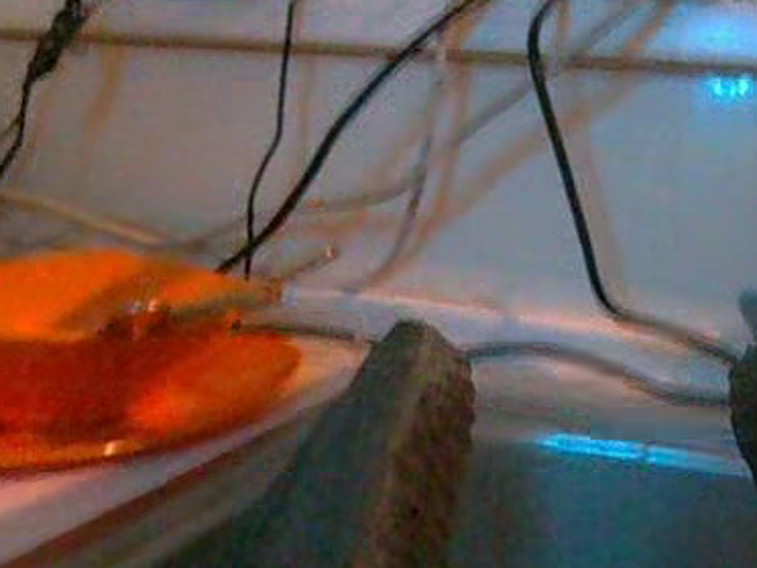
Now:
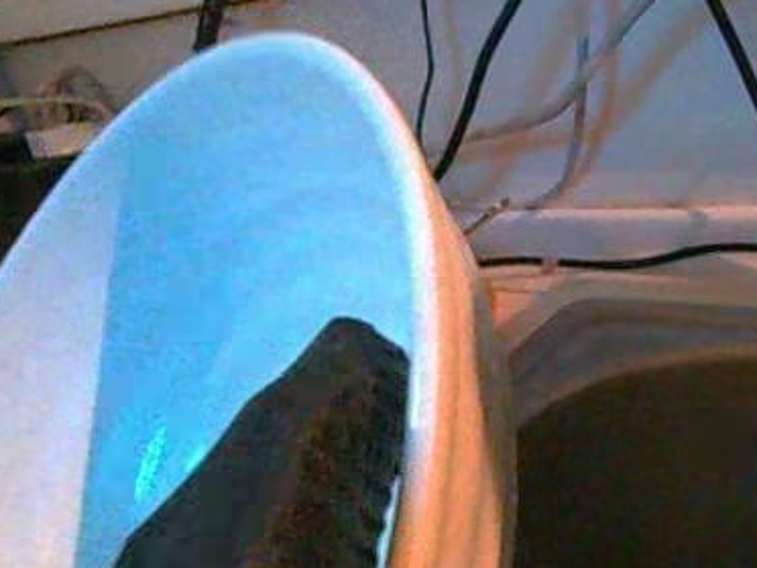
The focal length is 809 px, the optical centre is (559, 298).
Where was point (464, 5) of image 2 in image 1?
[322, 87]
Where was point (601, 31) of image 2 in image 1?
[445, 134]
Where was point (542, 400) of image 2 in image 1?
hidden
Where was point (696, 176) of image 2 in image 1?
[510, 280]
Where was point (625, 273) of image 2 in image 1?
hidden
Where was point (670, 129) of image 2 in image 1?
[493, 234]
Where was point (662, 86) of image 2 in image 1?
[492, 195]
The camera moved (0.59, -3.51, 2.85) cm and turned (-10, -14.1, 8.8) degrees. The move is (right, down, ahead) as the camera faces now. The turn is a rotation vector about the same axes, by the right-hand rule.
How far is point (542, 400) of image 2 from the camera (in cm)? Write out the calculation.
Same point in image 1: hidden, so can't triangulate
Depth by eye ~ 40.0 cm
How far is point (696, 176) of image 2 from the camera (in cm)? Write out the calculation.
Same point in image 1: (510, 280)
Lens distortion: small
Without the rotation = (510, 280) rotated by (10, 14.1, -8.8) degrees = (698, 128)
Disparity in y = 128 - 176 = -48 px
Pixels from centre = 128 - 298 = -170 px
Depth = (focal length * move down - pixels from centre * move ahead) / disparity = (809 * (-3.51) - (-170) * 2.85) / (-48) = (-2839.59 - (-484.5)) / (-48) = -2355.09 / (-48) = 49.1 cm
